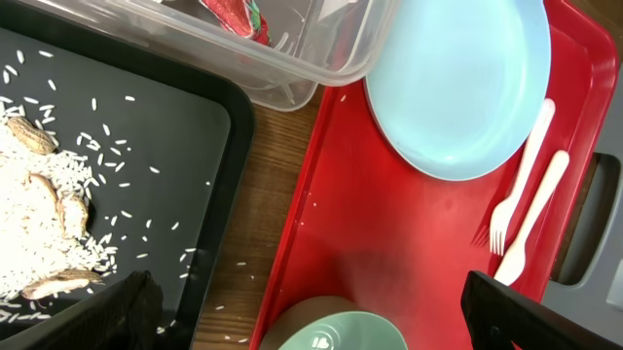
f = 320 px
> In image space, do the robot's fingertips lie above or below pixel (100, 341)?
Above.
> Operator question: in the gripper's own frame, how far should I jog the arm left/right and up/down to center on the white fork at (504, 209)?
Right by 18.7cm, down by 9.1cm.
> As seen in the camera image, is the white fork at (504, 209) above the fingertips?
Yes.
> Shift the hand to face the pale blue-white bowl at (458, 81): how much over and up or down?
Right by 12.6cm, up by 2.7cm.
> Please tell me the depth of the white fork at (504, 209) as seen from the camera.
30.4cm.
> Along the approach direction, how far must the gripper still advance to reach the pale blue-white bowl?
20.8cm.
